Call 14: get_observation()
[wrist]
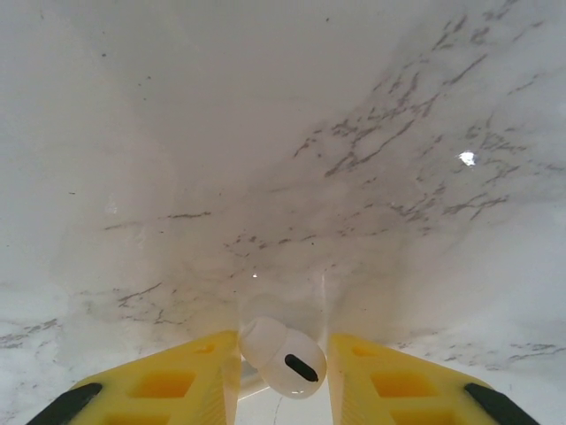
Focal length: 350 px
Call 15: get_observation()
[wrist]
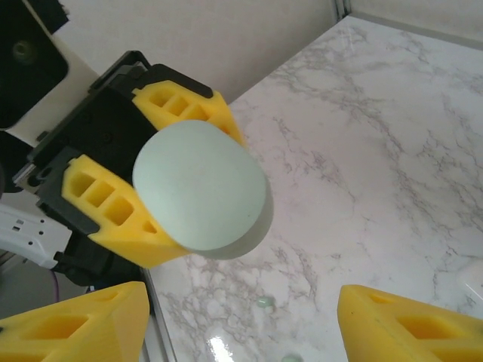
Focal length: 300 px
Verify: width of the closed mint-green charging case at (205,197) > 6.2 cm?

No

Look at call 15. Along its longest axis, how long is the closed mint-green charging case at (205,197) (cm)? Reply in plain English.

Somewhere around 6.0 cm.

